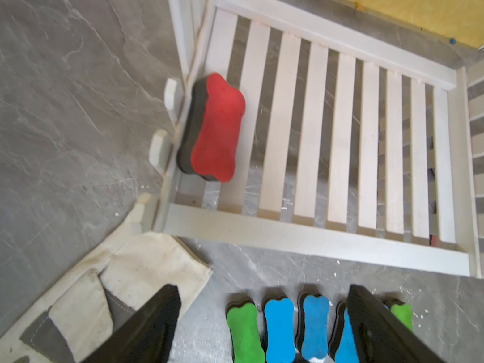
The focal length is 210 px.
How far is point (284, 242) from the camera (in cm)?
15.4
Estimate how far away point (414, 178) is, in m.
0.208
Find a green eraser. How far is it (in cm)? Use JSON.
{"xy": [241, 317], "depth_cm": 25.3}
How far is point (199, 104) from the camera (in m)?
0.144
